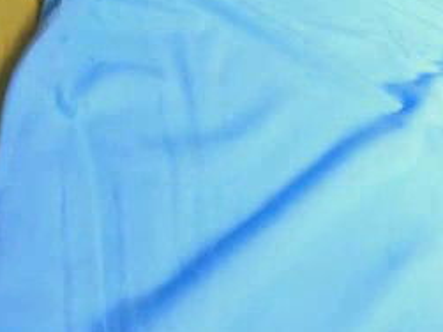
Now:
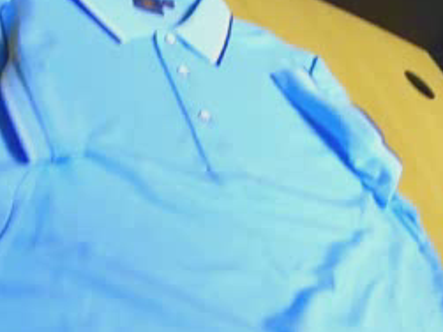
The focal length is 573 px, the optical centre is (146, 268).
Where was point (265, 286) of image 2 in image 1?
[389, 58]
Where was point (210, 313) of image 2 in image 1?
[333, 60]
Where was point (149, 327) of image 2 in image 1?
[267, 55]
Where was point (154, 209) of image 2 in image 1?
out of view
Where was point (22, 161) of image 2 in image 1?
out of view
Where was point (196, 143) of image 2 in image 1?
out of view
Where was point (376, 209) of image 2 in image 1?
out of view
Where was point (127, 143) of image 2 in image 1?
out of view
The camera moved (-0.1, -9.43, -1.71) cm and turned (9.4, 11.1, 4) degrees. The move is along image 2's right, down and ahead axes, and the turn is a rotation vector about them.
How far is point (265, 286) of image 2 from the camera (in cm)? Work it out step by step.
Same point in image 1: (389, 58)
Lens distortion: too large to triangulate
Depth by eye ~ 30.7 cm
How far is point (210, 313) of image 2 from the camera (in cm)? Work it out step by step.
Same point in image 1: (333, 60)
Lens distortion: too large to triangulate
Depth by eye ~ 27.7 cm
